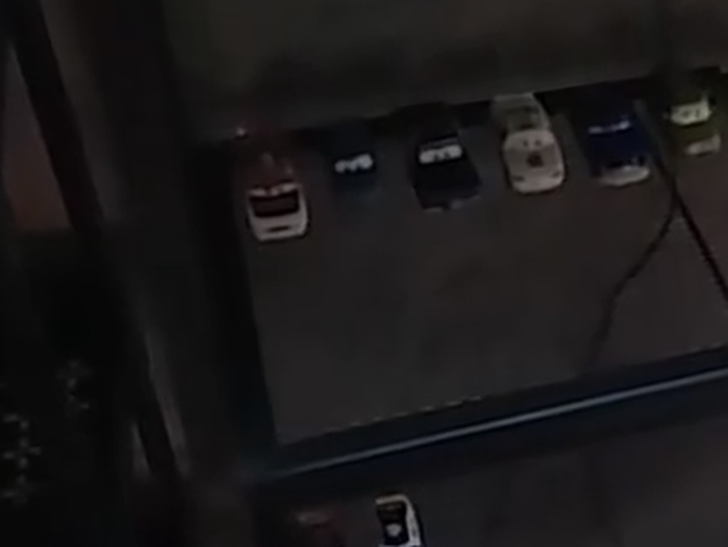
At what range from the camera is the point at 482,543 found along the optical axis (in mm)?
1142

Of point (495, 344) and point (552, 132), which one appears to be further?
point (495, 344)

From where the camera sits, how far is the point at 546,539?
43.93 inches

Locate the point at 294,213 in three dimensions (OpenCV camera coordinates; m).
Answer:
(-0.037, -0.033, 0.698)

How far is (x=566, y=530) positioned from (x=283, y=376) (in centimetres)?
31.3

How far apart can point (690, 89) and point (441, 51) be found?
0.519 ft

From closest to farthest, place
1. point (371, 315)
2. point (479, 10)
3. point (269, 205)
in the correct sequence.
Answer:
1. point (269, 205)
2. point (479, 10)
3. point (371, 315)

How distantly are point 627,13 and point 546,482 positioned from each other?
1.568ft

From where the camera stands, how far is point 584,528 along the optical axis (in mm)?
1092

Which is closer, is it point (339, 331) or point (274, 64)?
point (274, 64)

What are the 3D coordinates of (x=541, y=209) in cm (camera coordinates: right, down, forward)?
(12.3, -4.5, 86.6)

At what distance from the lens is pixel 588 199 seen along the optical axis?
86.9cm

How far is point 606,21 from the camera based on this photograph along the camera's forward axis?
30.39 inches

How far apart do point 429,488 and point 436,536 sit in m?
0.05

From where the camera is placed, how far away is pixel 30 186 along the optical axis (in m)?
0.72

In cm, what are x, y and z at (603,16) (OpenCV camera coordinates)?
(14.9, -16.1, 77.1)

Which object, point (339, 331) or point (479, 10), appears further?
point (339, 331)

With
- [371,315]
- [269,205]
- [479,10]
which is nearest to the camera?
[269,205]

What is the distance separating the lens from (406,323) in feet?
3.09

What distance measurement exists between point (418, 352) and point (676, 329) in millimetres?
201

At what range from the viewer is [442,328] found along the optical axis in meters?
0.96

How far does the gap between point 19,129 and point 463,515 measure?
59.4cm

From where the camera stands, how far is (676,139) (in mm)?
728
